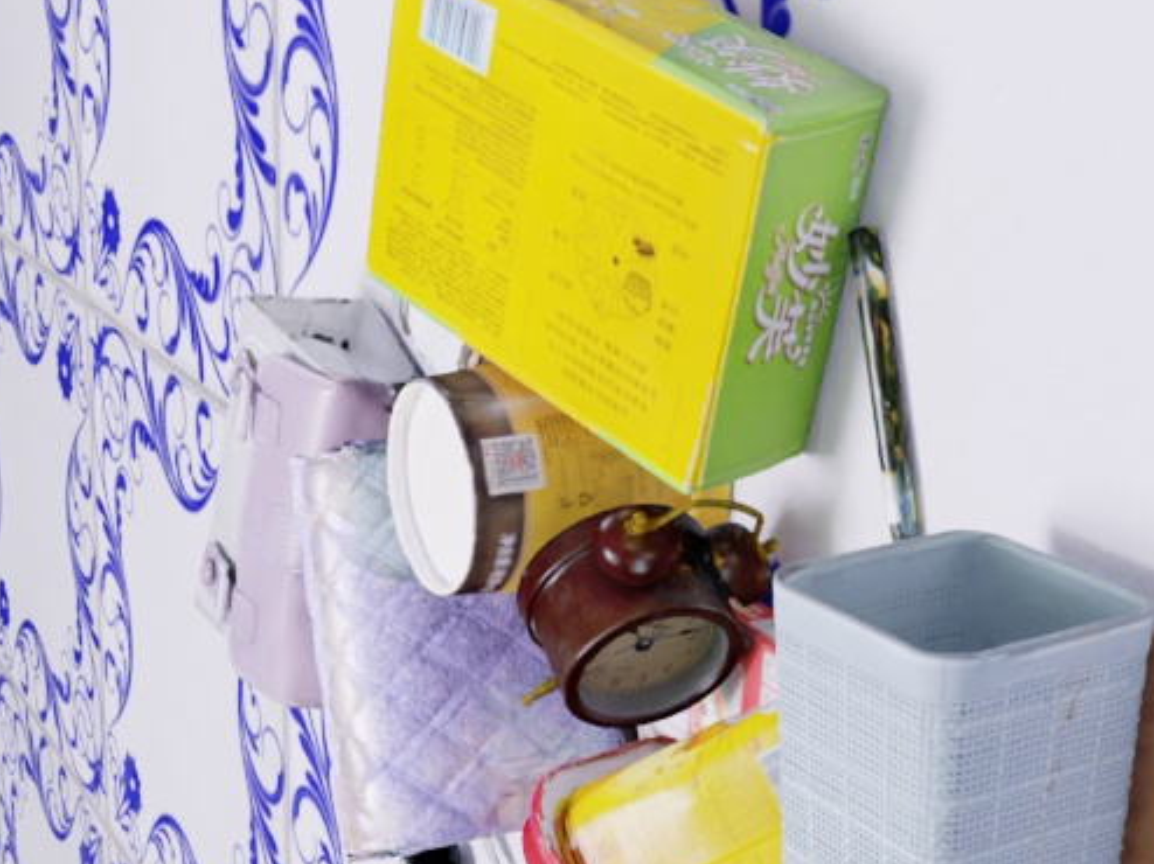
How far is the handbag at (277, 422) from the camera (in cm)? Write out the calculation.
Edges: (335, 299), (277, 701)
Actual span ≈ 22.8 cm
Apparent span = √((335 − 277)² + (701 − 299)²) = 406 px
Focal length ≈ 2140 px
Depth = focal length × actual span / apparent span = 2140 × 22.8 / 406 = 120.2 cm
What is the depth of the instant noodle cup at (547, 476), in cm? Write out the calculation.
Edges: (389, 499), (694, 499)
Actual span ≈ 13.1 cm
Apparent span = 694 − 389 = 305 px
Depth = focal length × actual span / apparent span = 2140 × 13.1 / 305 = 91.9 cm
